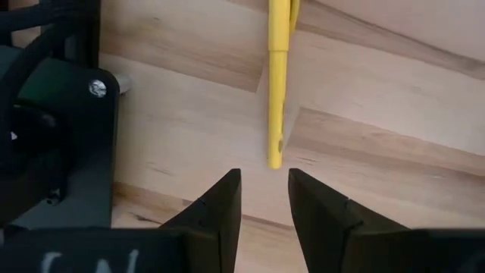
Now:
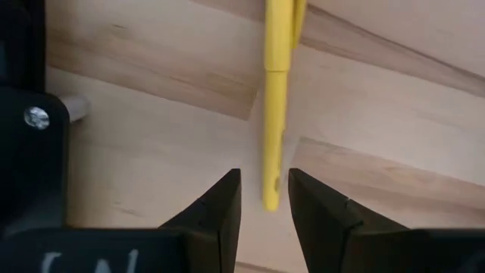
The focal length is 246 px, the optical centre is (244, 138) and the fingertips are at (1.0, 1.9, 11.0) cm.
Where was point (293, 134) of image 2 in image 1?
[293, 104]
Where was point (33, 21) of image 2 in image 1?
[92, 16]
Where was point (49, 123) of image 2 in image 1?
[106, 93]
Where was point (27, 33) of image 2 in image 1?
[88, 26]
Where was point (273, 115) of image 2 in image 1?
[275, 87]
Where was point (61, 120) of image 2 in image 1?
[113, 91]
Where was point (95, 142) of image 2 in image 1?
[134, 111]
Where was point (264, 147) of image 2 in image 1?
[269, 115]
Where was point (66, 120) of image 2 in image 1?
[117, 90]
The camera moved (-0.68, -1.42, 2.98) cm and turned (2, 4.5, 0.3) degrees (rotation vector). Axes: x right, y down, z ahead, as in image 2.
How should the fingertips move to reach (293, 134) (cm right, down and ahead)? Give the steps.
Same point in image 1: (293, 104)
Lens distortion: small
Without the rotation = (293, 104) rotated by (-2, -4.5, -0.3) degrees = (273, 113)
Disparity in y = 113 − 134 = -21 px
Pixels from centre = 113 − 138 = -25 px
Depth = (focal length × move down − pixels from centre × move ahead) / disparity = (246 × (-1.42) − (-25) × 2.98) / (-21) = (-349.32 − (-74.5)) / (-21) = -274.82 / (-21) = 13.1 cm
Right of the camera = (x − centre x) × depth / focal length = (293 − 244) × 13.1 / 246 = 2.6 cm
Down from the camera = (y − centre y) × depth / focal length = (134 − 138) × 13.1 / 246 = -0.2 cm
Offset = (right, down, depth) − fingertips = (2.6, -0.2, 13.1) − (1.0, 1.9, 11.0) = (1.6, -2.1, 2.1) cm
Between the fingers? no
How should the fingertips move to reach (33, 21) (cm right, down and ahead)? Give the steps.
Same point in image 1: (92, 16)
Lens distortion: small
Without the rotation = (92, 16) rotated by (-2, -4.5, -0.3) degrees = (66, 21)
Disparity in x = 66 − 33 = 33 px
Pixels from centre = 66 − 244 = -178 px
Depth = (focal length × move right − pixels from centre × move ahead) / disparity = (246 × (-0.68) − (-178) × 2.98) / 33 = (-167.28 − (-530.44)) / 33 = 363.16 / 33 = 11.0 cm
Right of the camera = (x − centre x) × depth / focal length = (33 − 244) × 11.0 / 246 = -9.4 cm
Down from the camera = (y − centre y) × depth / focal length = (21 − 138) × 11.0 / 246 = -5.2 cm
Offset = (right, down, depth) − fingertips = (-9.4, -5.2, 11.0) − (1.0, 1.9, 11.0) = (-10.4, -7.1, 0.0) cm
Between the fingers? no
